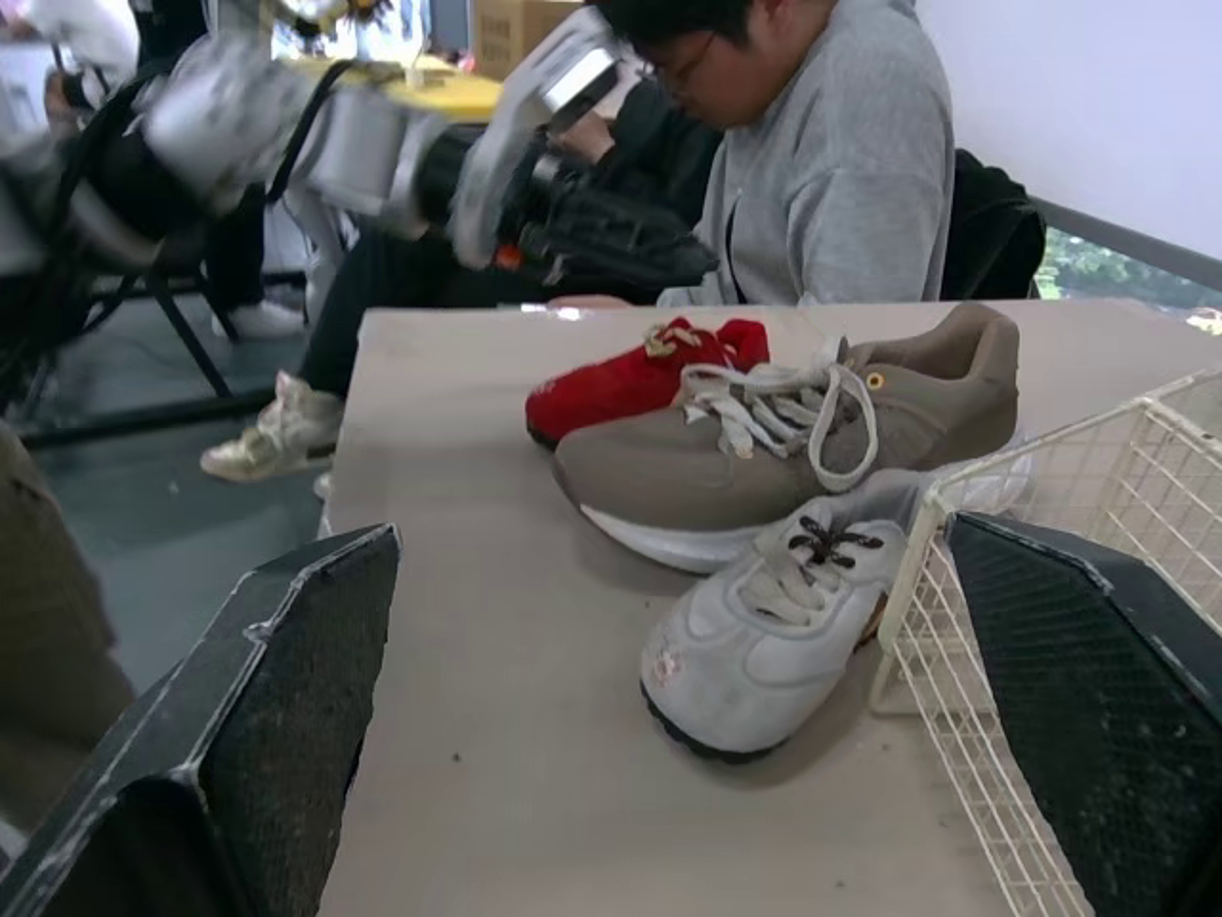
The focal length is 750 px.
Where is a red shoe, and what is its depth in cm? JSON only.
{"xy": [634, 383], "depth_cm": 43.6}
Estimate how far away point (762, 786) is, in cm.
25.8
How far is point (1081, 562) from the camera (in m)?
0.075
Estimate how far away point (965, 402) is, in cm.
34.7
